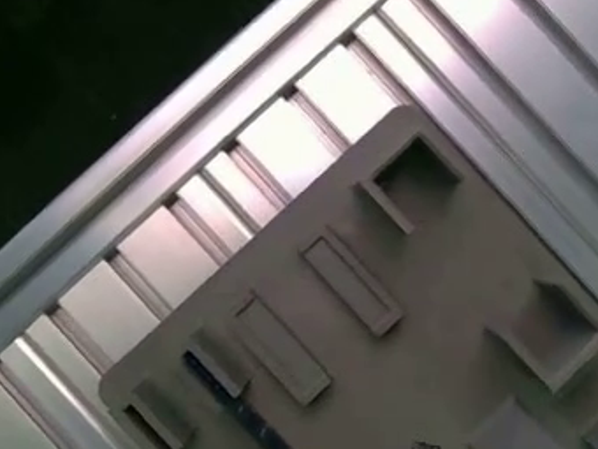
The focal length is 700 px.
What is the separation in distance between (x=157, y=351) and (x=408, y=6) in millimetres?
210

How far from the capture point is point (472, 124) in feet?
1.120

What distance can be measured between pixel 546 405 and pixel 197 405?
169 mm

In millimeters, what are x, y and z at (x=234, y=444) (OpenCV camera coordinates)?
(-30, 106, 342)

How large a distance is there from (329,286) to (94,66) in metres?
0.955

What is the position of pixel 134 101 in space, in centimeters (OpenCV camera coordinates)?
(-27.0, -20.4, 117.0)

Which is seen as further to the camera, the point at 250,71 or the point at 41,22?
the point at 41,22

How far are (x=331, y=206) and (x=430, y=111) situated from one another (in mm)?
68

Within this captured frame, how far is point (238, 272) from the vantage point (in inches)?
13.46

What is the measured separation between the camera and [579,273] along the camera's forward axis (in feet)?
1.110

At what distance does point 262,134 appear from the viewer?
348 mm

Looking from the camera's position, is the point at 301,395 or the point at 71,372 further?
the point at 71,372

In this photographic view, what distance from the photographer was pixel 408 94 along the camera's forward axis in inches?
13.54

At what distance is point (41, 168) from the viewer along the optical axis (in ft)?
3.877

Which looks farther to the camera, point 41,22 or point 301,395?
point 41,22

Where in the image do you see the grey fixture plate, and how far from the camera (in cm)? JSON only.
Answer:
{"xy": [452, 280], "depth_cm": 33.6}

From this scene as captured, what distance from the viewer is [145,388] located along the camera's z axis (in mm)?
334

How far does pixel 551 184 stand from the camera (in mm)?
339
